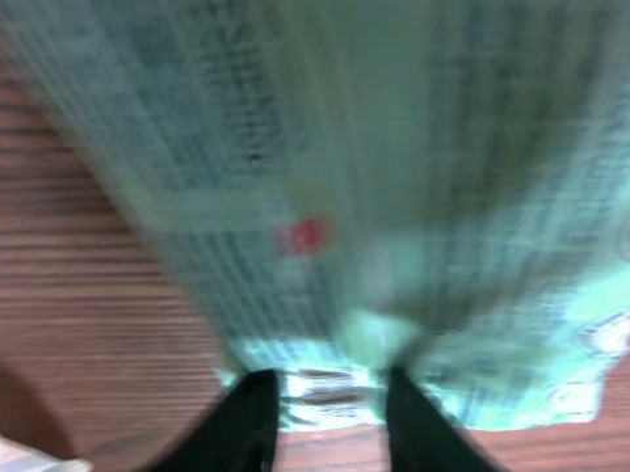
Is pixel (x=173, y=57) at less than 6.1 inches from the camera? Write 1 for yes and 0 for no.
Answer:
1
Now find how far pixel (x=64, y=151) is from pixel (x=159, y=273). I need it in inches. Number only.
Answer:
1.2
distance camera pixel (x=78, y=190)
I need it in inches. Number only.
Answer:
3.1
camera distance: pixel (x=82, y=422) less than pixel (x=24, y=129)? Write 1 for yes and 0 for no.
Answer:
0
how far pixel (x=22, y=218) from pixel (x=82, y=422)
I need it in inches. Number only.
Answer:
3.0
